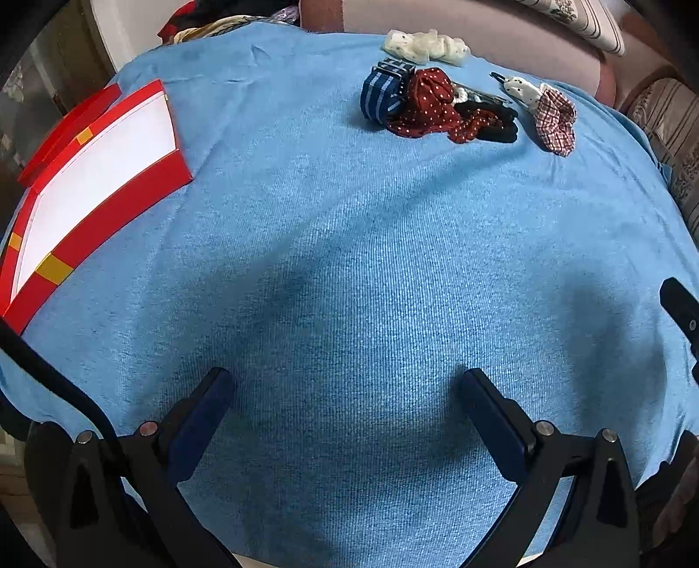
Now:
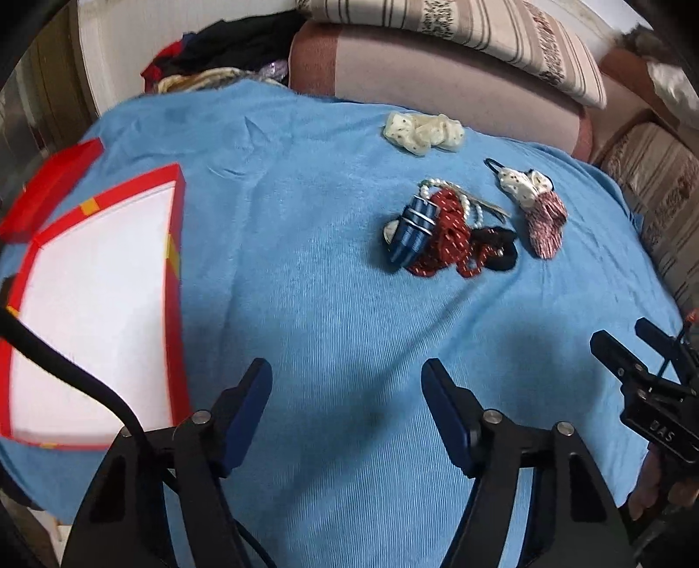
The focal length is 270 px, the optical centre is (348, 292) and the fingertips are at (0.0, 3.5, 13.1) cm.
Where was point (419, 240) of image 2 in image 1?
[388, 82]
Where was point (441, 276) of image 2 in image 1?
[429, 139]
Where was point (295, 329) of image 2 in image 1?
[260, 170]
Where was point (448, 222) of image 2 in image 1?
[425, 75]
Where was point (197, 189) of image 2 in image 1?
[201, 96]
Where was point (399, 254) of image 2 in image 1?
[370, 98]
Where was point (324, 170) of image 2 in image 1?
[319, 69]
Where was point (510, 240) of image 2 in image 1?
[509, 117]
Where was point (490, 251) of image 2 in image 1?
[485, 122]
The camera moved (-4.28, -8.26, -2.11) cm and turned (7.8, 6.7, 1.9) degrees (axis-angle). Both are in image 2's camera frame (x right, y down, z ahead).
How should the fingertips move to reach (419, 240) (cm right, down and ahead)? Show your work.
Same point in image 1: (388, 82)
Lens distortion: too large to triangulate
Estimated depth ≈ 17.6 cm
Right of the camera ≈ 4.8 cm
Down from the camera ≈ -3.6 cm
Offset = (right, down, depth) - fingertips = (4.8, -3.6, 17.6) - (0.0, 3.5, 13.1) = (4.8, -7.1, 4.5) cm
Between the fingers? no
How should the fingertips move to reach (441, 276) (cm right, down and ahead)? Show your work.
Same point in image 1: (429, 139)
Lens distortion: too large to triangulate
Estimated depth ≈ 22.0 cm
Right of the camera ≈ 8.0 cm
Down from the camera ≈ -1.4 cm
Offset = (right, down, depth) - fingertips = (8.0, -1.4, 22.0) - (0.0, 3.5, 13.1) = (8.0, -4.9, 8.9) cm
Between the fingers? no
